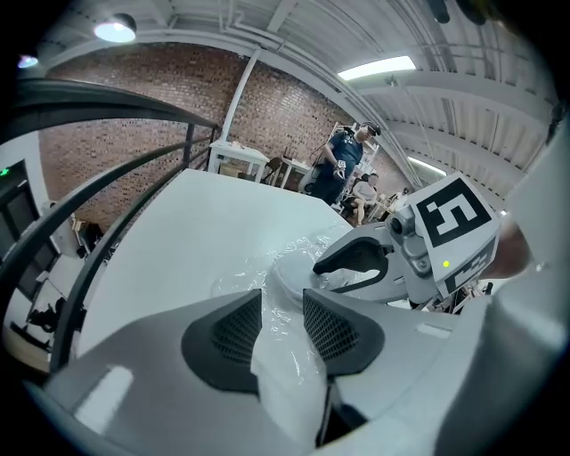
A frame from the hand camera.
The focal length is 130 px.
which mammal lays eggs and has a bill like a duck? the platypus
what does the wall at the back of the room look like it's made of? It looks like it's made of brick.
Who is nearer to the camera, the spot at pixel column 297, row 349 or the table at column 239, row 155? spot at pixel column 297, row 349
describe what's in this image A wrist or gripper camera view over a white tabletop shows dark-tipped jaws on some shiny, wrinkled plastic-like material, a second gripper with a black-and-white marker on the right, and people in the room behind.
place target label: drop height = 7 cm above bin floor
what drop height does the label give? The drop height is 7 cm.
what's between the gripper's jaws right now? shiny, wrinkled plastic-like material
